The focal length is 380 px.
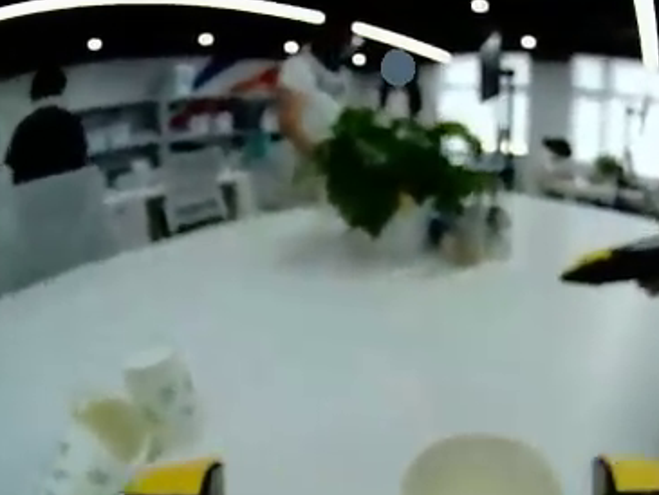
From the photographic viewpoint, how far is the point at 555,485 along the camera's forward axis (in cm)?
12.5

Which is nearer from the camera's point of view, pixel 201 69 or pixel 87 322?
pixel 87 322

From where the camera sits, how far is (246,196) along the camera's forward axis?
2.855 metres

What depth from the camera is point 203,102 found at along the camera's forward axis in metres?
5.041

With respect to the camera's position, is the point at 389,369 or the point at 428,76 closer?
the point at 389,369

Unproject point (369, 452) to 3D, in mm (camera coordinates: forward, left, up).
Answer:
(279, -28, -165)

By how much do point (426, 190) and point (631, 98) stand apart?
203.48 inches

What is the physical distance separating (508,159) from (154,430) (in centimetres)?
217.0

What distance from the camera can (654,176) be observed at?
143.26 inches

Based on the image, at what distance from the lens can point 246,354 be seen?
0.443 metres

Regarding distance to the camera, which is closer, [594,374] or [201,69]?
[594,374]

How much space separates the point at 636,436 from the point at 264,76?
6.273 metres

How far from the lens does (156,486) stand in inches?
3.28

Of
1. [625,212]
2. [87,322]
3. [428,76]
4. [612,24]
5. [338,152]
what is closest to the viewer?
[87,322]

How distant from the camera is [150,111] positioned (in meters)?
4.548

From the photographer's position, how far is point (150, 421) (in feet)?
0.893

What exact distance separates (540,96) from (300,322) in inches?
220.55

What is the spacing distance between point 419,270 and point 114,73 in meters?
5.174

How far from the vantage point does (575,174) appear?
330.2cm

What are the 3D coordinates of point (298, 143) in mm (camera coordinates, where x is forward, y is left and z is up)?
(1513, 131, 417)

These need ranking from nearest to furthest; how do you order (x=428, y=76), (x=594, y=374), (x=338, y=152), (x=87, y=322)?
(x=594, y=374), (x=87, y=322), (x=338, y=152), (x=428, y=76)

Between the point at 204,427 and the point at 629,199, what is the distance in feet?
10.245

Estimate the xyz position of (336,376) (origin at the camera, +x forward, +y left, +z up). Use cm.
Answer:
(39.0, -0.6, -13.5)
